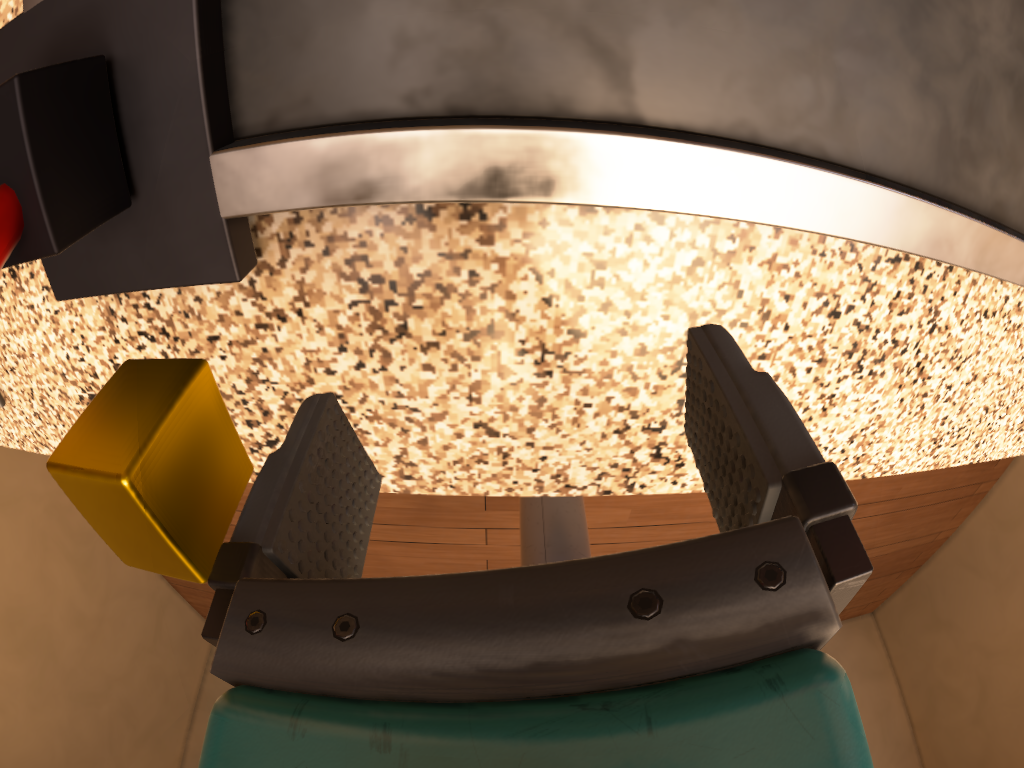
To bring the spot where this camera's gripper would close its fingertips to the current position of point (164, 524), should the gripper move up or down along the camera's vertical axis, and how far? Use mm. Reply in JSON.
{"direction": "down", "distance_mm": 21}

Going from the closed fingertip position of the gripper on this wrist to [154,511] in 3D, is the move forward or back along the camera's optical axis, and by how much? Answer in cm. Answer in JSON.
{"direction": "back", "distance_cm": 5.6}

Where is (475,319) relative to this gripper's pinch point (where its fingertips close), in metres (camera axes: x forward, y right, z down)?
(0.096, -0.019, -0.039)

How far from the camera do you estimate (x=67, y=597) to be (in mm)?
1568

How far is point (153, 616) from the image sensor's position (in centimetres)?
228.3

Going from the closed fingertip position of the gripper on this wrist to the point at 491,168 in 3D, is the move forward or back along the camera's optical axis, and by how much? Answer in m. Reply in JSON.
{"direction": "forward", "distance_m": 0.027}

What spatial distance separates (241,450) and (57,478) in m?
0.052

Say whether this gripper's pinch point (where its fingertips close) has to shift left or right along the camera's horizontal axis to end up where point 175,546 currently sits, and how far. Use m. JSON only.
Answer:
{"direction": "left", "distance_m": 0.074}

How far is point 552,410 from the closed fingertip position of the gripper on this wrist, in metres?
0.134

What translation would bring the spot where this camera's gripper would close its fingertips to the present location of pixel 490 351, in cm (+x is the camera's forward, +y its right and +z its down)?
(10.7, -1.2, -2.4)

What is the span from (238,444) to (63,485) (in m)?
0.050

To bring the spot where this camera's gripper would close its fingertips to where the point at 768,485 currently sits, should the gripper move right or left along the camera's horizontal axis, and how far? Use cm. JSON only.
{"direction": "right", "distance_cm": 4.3}

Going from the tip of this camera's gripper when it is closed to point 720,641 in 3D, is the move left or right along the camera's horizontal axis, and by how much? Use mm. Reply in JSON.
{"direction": "right", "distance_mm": 25}

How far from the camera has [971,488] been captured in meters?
2.019

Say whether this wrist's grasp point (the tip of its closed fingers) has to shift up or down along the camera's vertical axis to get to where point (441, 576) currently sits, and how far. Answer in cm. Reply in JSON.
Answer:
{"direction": "down", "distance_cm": 2.1}

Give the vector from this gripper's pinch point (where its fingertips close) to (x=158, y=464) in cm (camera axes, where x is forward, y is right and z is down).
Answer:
(-5.3, -7.3, 0.8)

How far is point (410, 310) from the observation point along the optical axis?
0.731 feet

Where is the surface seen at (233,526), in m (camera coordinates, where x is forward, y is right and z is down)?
(1.988, -1.359, 0.696)

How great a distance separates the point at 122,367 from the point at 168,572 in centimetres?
5.3

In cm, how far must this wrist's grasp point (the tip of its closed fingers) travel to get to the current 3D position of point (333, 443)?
5.0
